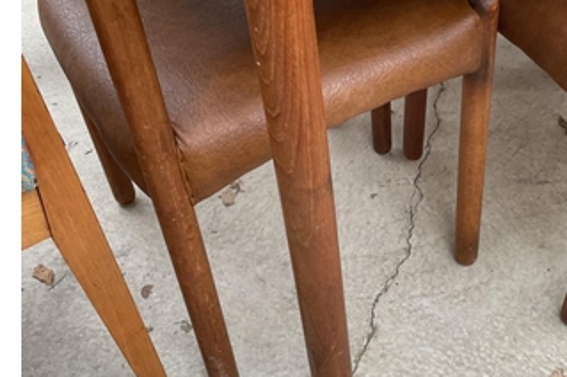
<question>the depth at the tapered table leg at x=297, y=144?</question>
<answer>Estimated at 96.0 cm.</answer>
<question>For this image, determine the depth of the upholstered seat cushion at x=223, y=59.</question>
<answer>Around 111.7 cm.</answer>
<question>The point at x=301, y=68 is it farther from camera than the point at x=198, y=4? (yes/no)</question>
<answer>no</answer>
